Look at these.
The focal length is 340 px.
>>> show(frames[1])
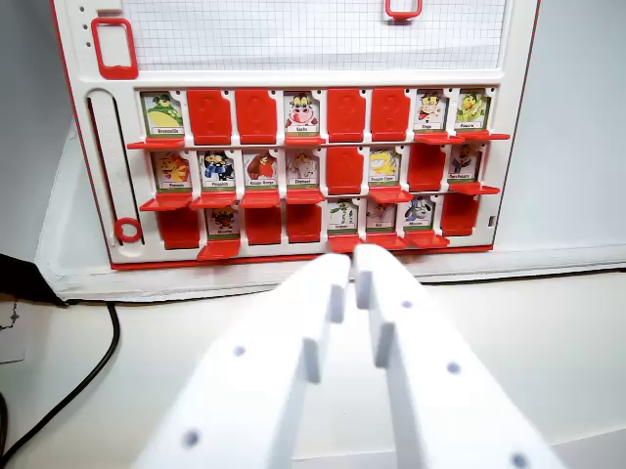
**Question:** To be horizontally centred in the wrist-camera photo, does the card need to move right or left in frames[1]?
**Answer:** right

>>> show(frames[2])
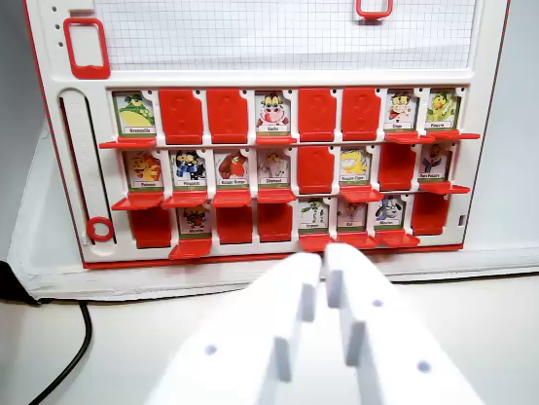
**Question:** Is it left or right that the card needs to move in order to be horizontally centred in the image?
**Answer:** right

